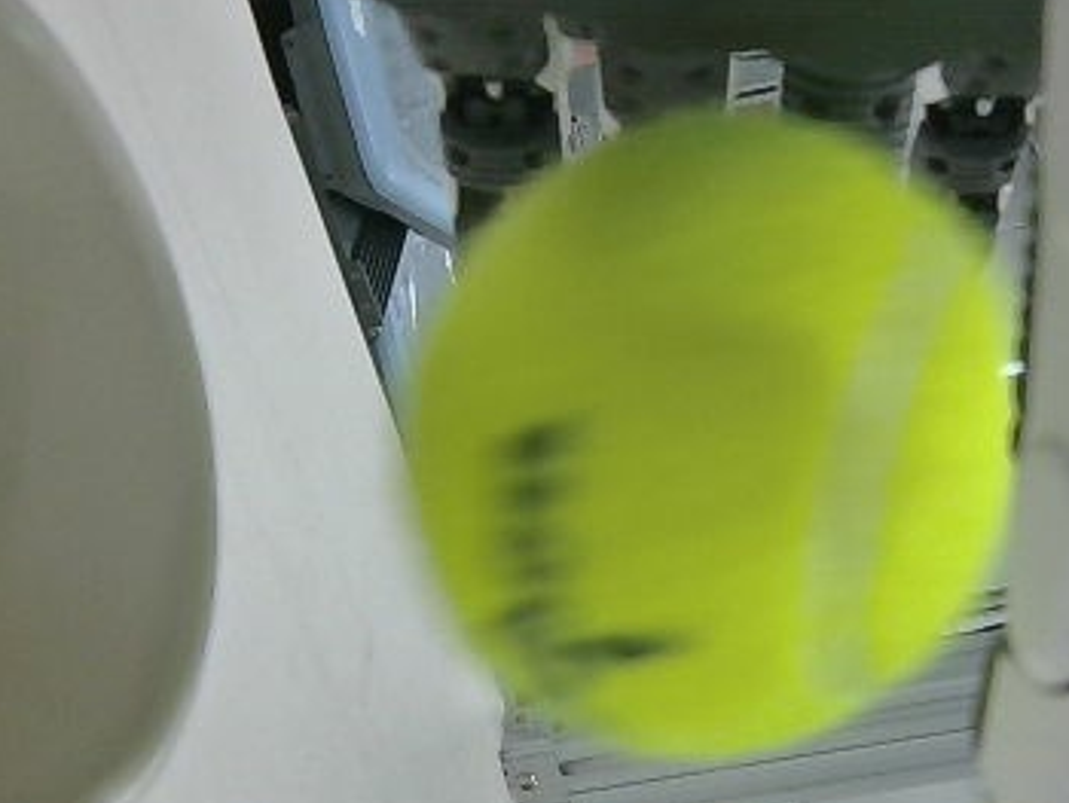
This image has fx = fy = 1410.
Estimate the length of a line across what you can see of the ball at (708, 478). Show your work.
Actual span ≈ 5.7 cm
Edges: (708, 114), (708, 755)
Span in the image = 755 − 114 = 641 px
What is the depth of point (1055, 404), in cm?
8.2
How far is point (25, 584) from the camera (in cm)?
18.0
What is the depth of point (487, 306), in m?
0.119
